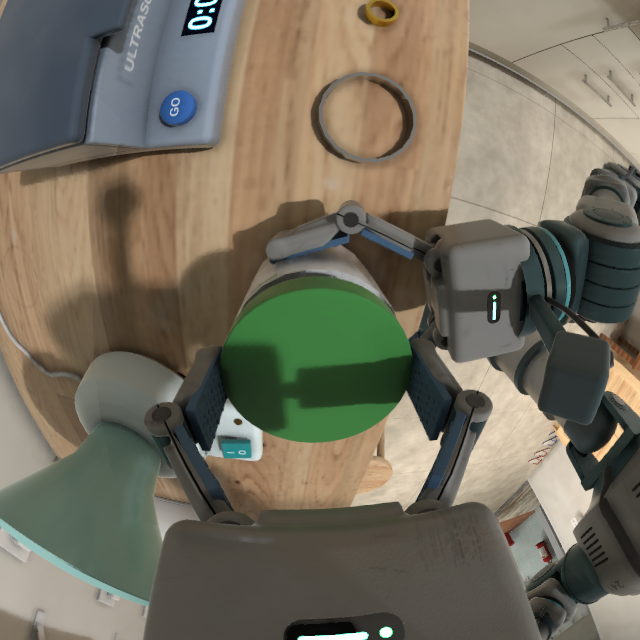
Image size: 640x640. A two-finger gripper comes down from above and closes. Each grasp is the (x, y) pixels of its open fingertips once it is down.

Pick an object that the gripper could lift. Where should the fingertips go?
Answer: [[317, 78], [412, 162]]

